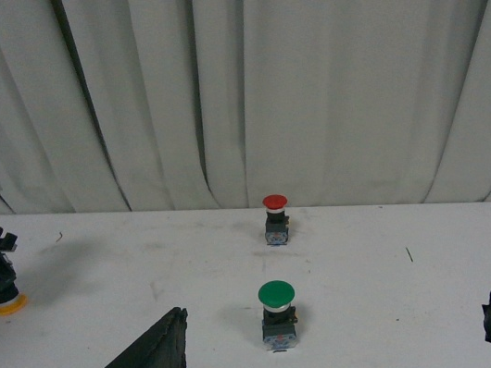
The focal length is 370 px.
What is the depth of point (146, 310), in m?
0.48
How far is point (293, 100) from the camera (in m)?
0.57
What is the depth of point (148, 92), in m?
0.56
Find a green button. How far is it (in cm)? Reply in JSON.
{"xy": [276, 293], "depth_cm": 40.9}
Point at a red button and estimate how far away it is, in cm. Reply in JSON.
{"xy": [276, 201], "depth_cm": 56.4}
